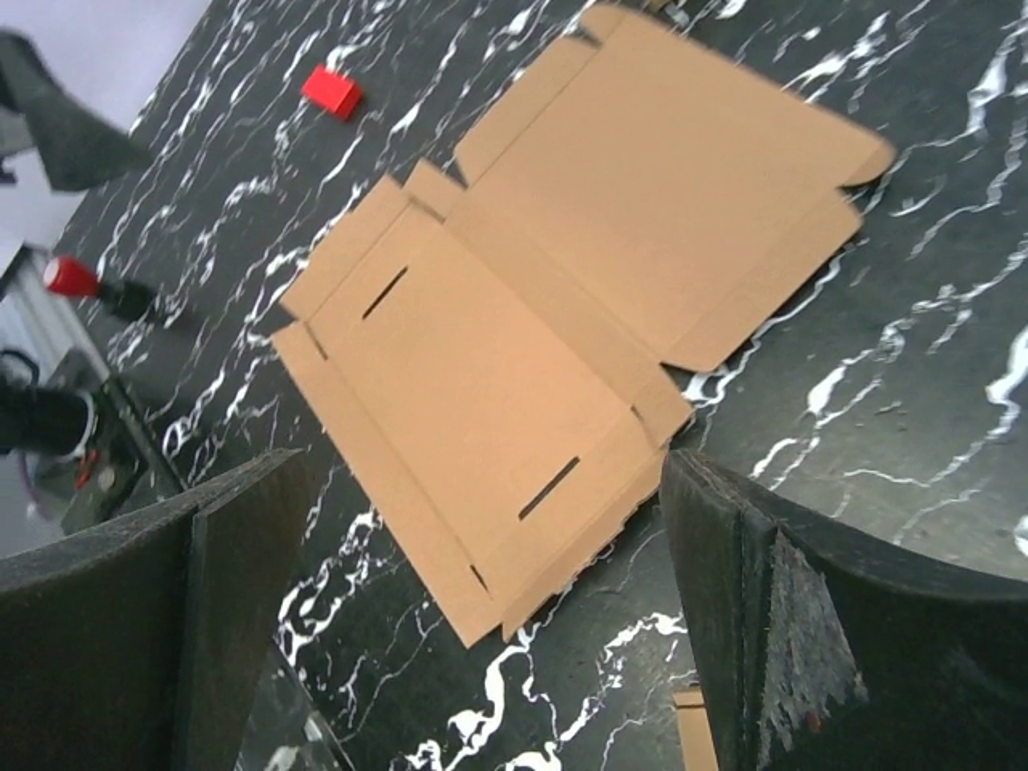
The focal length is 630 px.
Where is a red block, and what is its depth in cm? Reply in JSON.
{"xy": [333, 92], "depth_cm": 52.6}
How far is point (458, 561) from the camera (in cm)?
37.3
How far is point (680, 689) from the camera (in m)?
0.306
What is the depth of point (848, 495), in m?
0.293
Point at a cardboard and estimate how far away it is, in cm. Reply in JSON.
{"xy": [484, 333], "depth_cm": 41.1}
